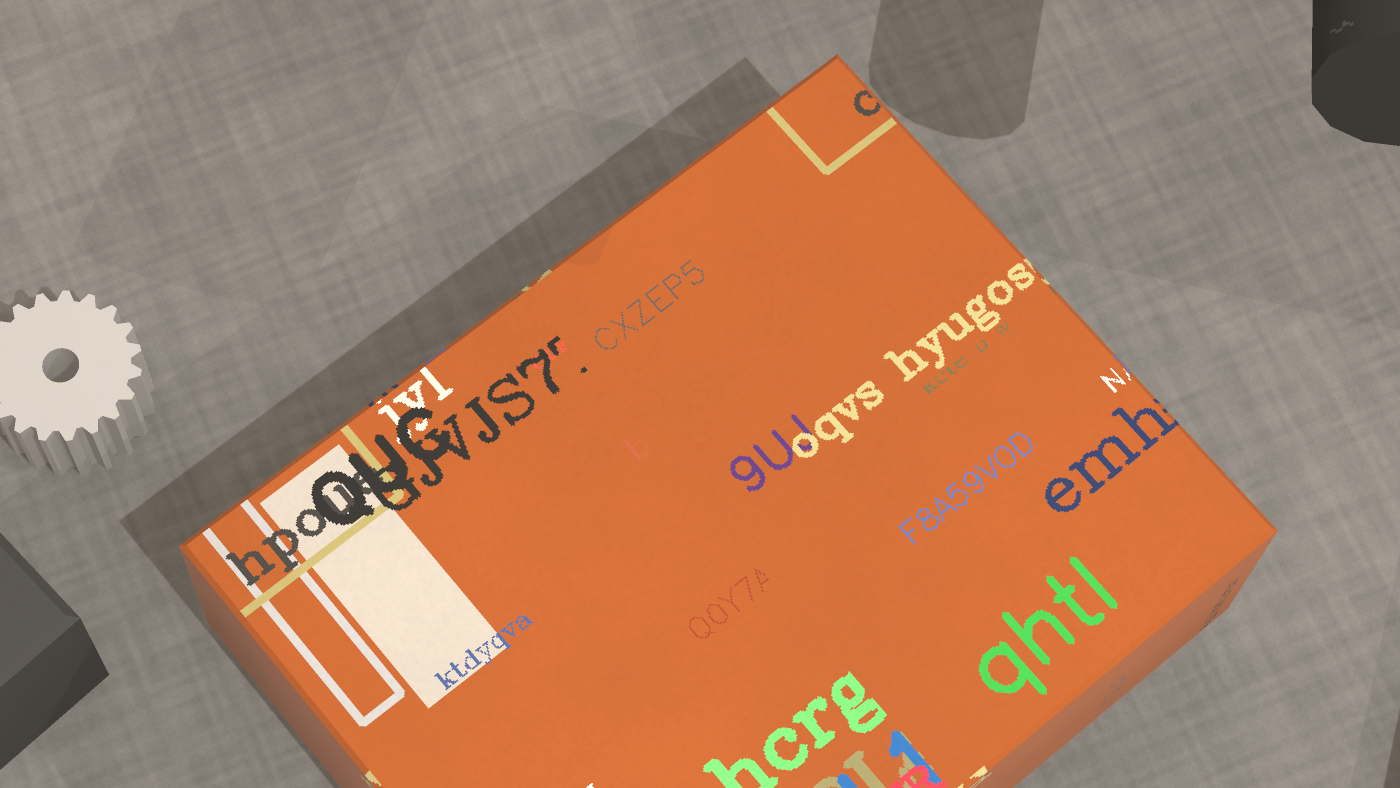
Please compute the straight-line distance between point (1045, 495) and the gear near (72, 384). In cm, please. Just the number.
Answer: 14.3
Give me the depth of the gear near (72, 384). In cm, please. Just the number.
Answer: 48.4
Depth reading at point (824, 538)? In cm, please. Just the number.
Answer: 45.5
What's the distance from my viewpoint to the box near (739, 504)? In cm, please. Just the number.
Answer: 45.6
